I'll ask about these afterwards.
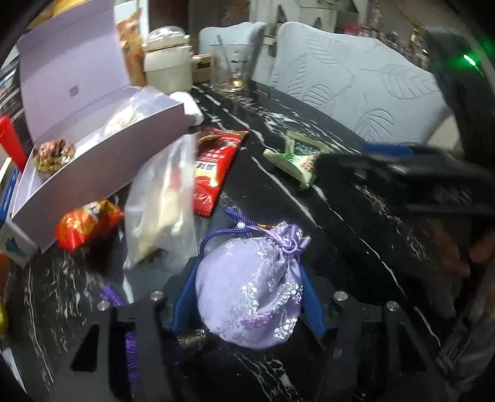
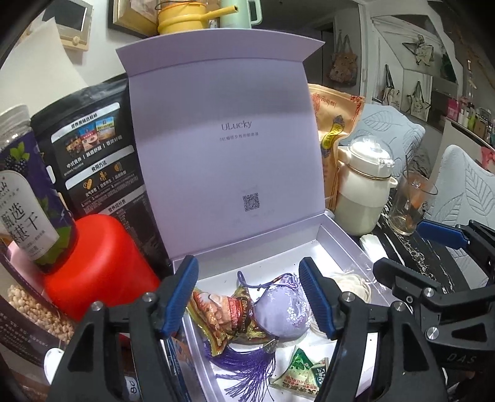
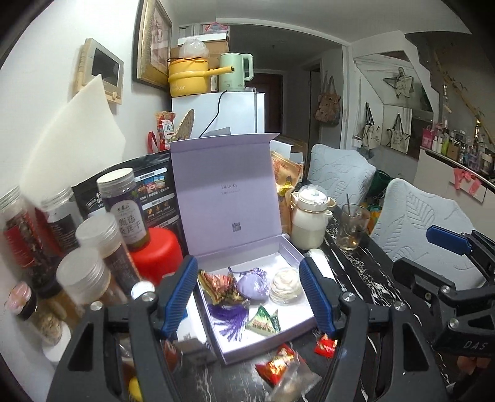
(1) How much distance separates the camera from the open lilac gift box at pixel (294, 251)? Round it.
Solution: 41 centimeters
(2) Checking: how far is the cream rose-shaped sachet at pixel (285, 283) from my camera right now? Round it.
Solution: 35 centimeters
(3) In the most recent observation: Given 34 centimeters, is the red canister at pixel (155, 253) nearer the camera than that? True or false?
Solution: true
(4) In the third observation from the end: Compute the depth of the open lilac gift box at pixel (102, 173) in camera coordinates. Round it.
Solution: 14 centimeters
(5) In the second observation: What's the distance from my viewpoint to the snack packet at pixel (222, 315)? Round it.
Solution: 16 centimeters
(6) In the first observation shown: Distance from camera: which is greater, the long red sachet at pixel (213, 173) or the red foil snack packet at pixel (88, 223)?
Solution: the long red sachet
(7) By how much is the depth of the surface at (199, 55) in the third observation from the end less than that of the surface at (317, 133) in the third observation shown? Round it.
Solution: 226 centimeters
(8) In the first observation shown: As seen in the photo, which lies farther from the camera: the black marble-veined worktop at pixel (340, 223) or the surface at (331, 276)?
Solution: the black marble-veined worktop at pixel (340, 223)
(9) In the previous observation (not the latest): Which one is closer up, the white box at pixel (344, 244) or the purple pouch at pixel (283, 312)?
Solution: the purple pouch
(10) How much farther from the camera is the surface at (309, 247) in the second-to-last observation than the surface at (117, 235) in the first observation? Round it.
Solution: 15 centimeters
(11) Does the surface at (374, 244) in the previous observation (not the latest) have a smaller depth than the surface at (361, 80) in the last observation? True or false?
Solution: true
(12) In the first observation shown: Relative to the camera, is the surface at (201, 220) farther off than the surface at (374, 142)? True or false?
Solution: false
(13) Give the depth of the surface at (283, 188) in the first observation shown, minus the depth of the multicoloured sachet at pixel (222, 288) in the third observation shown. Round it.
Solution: -15 centimeters
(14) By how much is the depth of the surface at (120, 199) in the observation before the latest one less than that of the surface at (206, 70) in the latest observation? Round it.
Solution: 62 centimeters
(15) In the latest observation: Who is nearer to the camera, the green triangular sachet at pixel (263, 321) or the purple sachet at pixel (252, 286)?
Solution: the green triangular sachet
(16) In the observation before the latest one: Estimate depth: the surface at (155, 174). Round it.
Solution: 18 centimeters
